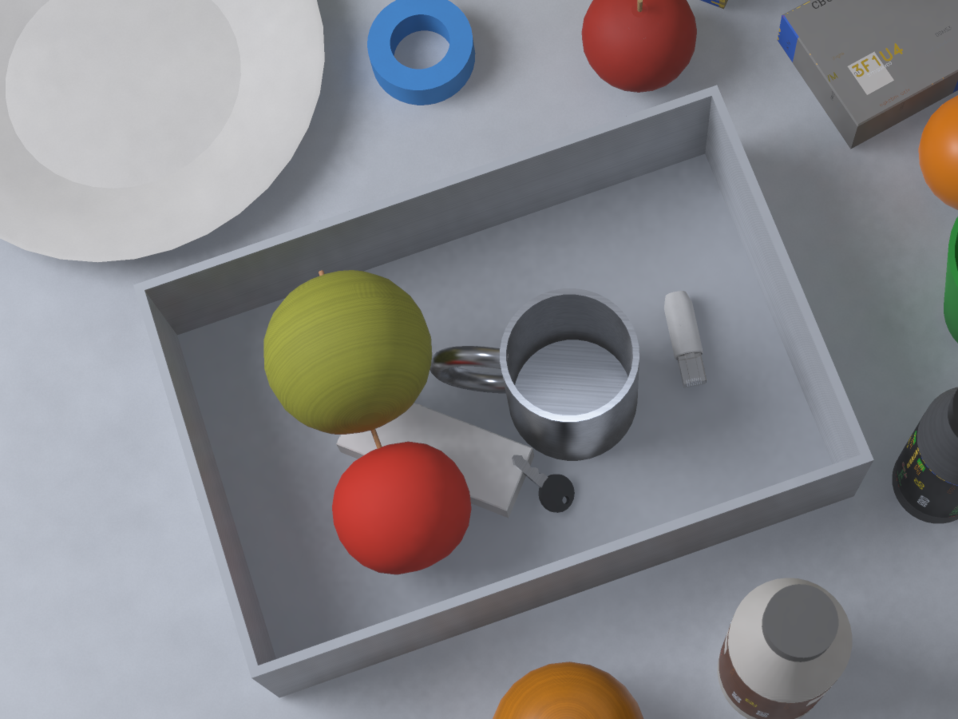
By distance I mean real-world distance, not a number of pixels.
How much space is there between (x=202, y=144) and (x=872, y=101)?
13.85 inches

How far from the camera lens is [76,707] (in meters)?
0.932

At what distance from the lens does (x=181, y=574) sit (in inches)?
37.32

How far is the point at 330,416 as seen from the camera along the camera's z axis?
87.0cm

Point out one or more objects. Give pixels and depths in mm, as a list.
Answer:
- plug (685, 338): 950 mm

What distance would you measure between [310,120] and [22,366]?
0.197 m

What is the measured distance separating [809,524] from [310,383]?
0.261m

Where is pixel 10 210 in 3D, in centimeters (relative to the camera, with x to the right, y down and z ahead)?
(-24.6, -7.8, 99.4)

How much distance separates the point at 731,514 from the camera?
87.2 centimetres

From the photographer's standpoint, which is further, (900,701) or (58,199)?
(58,199)

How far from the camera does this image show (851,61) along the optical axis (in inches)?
38.23

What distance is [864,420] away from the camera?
3.107ft

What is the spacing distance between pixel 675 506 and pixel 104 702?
298 millimetres

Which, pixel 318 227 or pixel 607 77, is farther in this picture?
pixel 607 77

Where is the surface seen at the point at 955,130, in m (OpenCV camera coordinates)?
(0.235, -0.113, 0.931)

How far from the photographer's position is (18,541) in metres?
0.959

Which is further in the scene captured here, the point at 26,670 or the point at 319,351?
the point at 26,670

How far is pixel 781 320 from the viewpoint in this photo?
943mm
